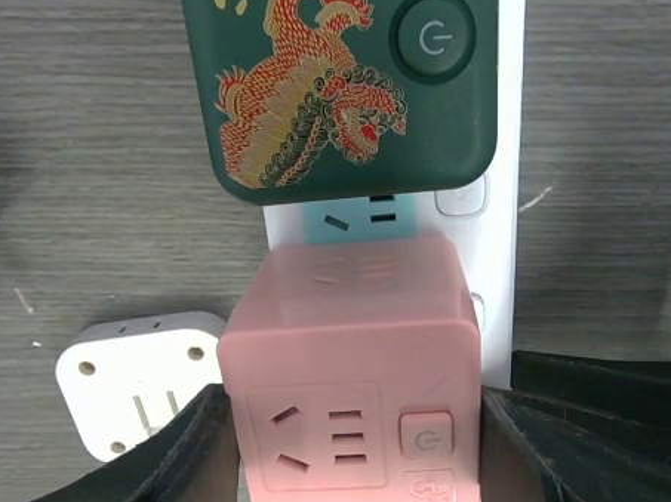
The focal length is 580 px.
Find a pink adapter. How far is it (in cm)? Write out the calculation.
Position in the image: (350, 347)
Opposite edges: (228, 393), (479, 376)
Span in the image = √((479 − 228)² + (393 − 376)²) = 252 px
Real span ≈ 5.7 cm
Depth = focal length × real span / span in the image = 580 × 5.7 / 252 = 13.1 cm
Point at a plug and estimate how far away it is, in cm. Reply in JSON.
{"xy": [129, 376], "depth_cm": 21.1}
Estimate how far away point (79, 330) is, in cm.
21.9
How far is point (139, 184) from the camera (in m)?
0.197
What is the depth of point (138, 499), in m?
0.077
